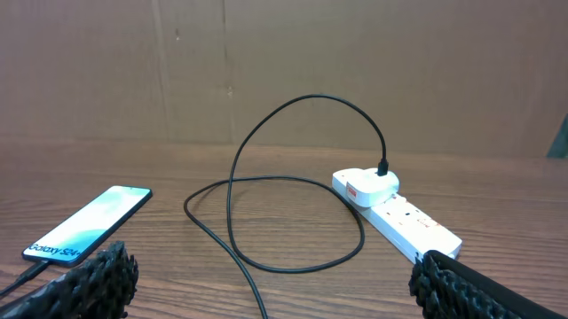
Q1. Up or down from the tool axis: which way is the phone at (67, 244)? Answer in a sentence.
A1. It's down.

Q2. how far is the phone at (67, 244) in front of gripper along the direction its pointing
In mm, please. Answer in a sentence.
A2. The phone at (67, 244) is 201 millimeters ahead.

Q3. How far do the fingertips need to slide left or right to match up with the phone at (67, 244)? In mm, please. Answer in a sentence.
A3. It comes to 263 millimeters left.

